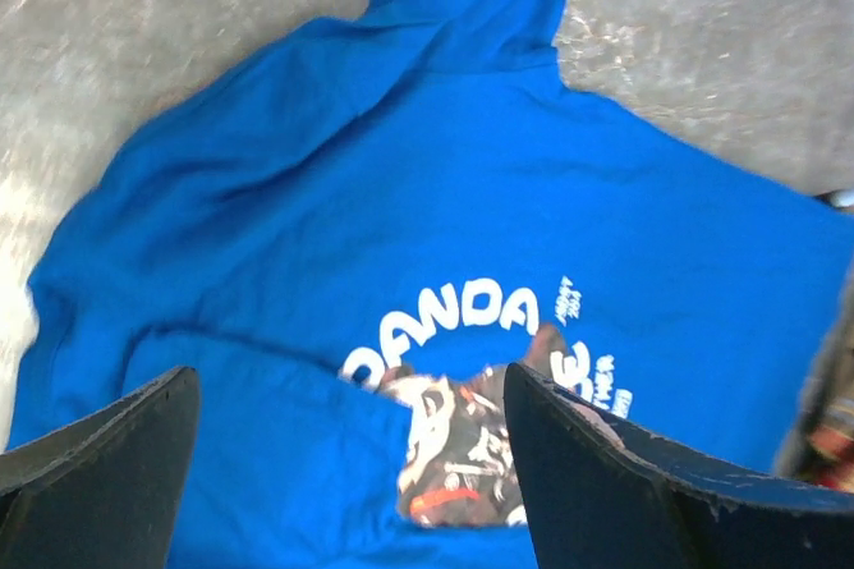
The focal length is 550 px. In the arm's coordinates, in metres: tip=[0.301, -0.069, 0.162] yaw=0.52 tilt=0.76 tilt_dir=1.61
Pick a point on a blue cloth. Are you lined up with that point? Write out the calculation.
Blue cloth: at (390, 203)
Going straight down, the gripper lands at: (237, 288)
Error right in the picture: about 0.085 m
Error up in the picture: about 0.039 m
Picture right, in the arm's axes = (cos(yaw), sin(yaw)) = (cos(0.52), sin(0.52)) = (0.868, 0.497)
Picture up, in the arm's axes = (-sin(yaw), cos(yaw)) = (-0.497, 0.868)
Move = error right * picture right + error up * picture up = 0.085 * (0.868, 0.497) + 0.039 * (-0.497, 0.868) = (0.054, 0.076) m
Goal = tip + move = (0.301, -0.069) + (0.054, 0.076) = (0.355, 0.007) m
Distance to move = sqrt(0.054^2 + 0.076^2) = 0.093 m
Lined up (within 0.02 m)? 0.093 >= 0.02, so no
